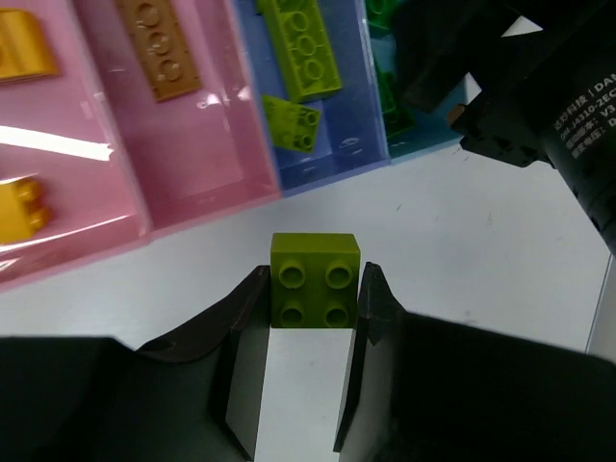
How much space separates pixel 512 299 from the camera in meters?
0.43

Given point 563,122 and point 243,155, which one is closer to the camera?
point 563,122

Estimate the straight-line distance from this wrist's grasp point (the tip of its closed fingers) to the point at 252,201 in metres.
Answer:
0.07

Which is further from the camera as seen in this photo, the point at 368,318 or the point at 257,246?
the point at 257,246

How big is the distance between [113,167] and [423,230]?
265mm

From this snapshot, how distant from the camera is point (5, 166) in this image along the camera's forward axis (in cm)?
22.0

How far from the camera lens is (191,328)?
8.8 cm

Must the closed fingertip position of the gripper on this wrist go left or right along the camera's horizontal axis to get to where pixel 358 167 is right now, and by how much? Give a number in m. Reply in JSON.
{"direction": "right", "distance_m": 0.037}

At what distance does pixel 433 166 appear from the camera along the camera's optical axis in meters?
0.35

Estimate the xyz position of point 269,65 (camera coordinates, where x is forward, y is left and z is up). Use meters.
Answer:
(0.267, 0.028, 0.120)

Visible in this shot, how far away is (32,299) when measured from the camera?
0.794ft

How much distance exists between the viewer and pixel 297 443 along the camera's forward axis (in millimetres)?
351

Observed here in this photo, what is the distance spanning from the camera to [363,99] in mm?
241

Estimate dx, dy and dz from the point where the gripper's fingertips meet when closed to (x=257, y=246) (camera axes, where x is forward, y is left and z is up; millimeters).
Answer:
(146, 33, 7)

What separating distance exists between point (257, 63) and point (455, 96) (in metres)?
0.14

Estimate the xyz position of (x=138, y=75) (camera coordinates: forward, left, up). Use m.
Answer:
(0.237, 0.107, 0.101)

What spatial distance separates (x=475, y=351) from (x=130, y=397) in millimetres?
44

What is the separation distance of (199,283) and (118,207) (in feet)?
0.26

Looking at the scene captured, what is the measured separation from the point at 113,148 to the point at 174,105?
0.08 meters

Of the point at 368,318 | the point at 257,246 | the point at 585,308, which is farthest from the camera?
the point at 585,308

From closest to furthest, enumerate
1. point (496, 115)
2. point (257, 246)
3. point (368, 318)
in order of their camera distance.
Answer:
1. point (368, 318)
2. point (496, 115)
3. point (257, 246)

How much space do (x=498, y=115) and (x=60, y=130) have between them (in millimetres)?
240

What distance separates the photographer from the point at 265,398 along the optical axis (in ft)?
1.07

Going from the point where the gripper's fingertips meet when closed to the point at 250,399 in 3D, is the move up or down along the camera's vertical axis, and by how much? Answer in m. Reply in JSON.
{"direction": "down", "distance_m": 0.031}

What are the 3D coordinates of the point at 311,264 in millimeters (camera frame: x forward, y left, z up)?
(129, -1, -10)

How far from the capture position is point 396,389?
0.03 m

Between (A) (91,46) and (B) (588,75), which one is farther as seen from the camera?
(A) (91,46)
